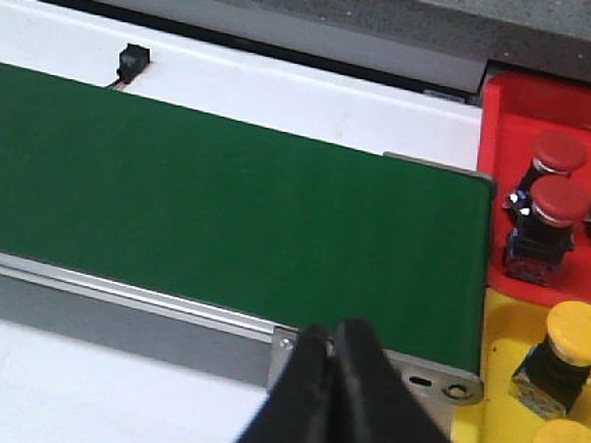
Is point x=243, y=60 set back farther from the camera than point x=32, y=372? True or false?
True
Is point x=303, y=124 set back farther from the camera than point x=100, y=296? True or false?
True
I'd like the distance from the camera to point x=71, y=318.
437 millimetres
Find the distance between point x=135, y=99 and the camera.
469 millimetres
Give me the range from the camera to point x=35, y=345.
423 millimetres
